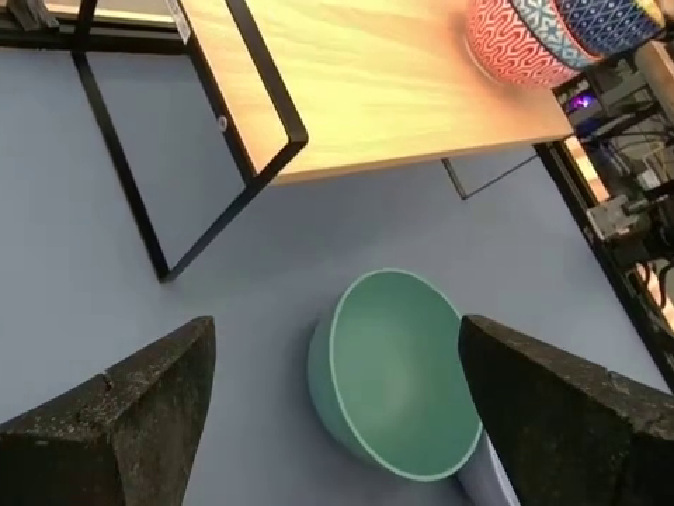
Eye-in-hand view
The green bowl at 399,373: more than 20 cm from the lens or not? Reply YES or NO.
YES
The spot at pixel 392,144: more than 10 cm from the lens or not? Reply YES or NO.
YES
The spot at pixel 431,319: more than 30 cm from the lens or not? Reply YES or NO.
YES
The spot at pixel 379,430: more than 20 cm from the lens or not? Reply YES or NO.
YES
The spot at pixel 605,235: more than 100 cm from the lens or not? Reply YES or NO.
NO
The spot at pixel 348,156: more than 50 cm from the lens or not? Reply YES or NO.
NO
